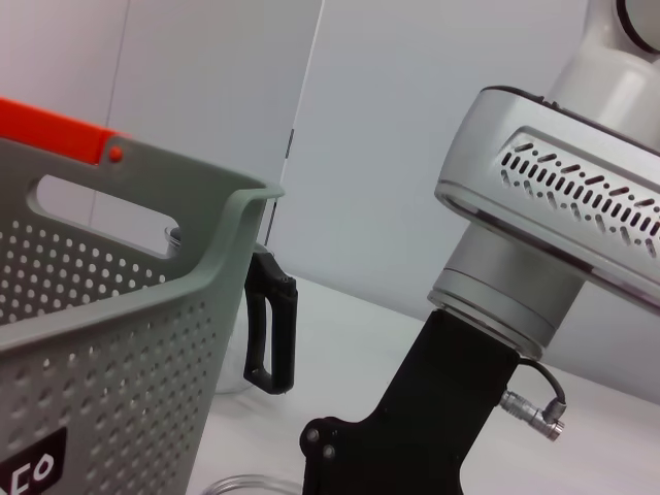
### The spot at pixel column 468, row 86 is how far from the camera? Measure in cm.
I'd say 84.6 cm.

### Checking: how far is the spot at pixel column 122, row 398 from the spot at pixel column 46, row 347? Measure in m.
Just about 0.057 m.

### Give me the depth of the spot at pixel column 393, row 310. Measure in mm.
That's 880 mm.

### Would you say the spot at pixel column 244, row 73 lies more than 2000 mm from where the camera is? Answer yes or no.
no

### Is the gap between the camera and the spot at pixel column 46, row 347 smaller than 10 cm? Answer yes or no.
no

